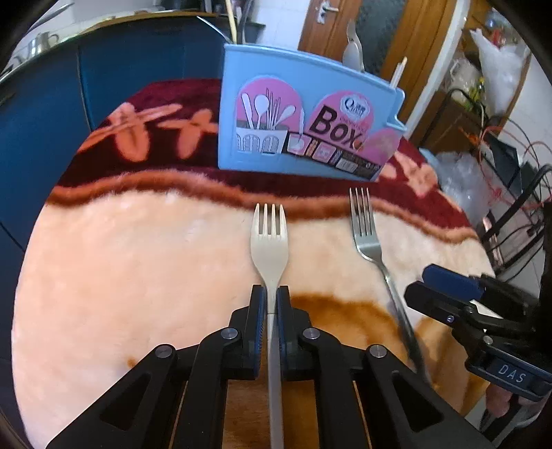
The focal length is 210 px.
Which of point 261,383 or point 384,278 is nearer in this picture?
point 261,383

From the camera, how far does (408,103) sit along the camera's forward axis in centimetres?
99.7

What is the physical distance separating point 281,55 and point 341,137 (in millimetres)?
91

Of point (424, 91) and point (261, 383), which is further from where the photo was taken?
point (424, 91)

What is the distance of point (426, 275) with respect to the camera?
0.464 ft

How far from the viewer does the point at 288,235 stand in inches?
6.09

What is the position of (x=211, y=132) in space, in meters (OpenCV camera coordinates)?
(-0.069, -0.121, 0.220)

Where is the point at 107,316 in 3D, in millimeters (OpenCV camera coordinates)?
(-101, 50, 96)

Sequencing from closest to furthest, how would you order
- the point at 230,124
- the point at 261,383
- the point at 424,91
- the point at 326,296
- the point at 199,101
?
the point at 261,383 → the point at 326,296 → the point at 230,124 → the point at 199,101 → the point at 424,91

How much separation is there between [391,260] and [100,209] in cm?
25.0

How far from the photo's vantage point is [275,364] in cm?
10.1

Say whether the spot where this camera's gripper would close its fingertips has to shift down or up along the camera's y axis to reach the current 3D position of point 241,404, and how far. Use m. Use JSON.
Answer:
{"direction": "down", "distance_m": 0.056}

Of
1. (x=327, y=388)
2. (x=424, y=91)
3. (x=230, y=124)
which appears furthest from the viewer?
(x=424, y=91)

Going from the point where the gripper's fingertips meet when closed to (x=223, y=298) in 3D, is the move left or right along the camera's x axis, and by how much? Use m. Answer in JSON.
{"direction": "left", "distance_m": 0.029}

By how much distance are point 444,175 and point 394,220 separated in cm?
40.9

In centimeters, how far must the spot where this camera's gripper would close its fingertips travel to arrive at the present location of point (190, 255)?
5.7

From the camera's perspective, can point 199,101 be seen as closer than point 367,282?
No

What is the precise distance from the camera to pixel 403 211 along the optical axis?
0.665ft

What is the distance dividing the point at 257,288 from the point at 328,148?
0.14 m

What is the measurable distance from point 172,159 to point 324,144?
0.15 meters

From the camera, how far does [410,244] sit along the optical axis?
0.18 m

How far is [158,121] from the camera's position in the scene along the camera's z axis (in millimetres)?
222

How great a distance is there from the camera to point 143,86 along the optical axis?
1.622 ft

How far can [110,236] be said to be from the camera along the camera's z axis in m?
0.12

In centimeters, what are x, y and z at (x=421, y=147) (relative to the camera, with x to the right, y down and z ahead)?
(48.8, -28.7, 52.1)

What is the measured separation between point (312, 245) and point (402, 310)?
8.8 cm

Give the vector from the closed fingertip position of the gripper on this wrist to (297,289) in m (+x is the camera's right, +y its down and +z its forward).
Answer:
(0.017, -0.001, 0.002)
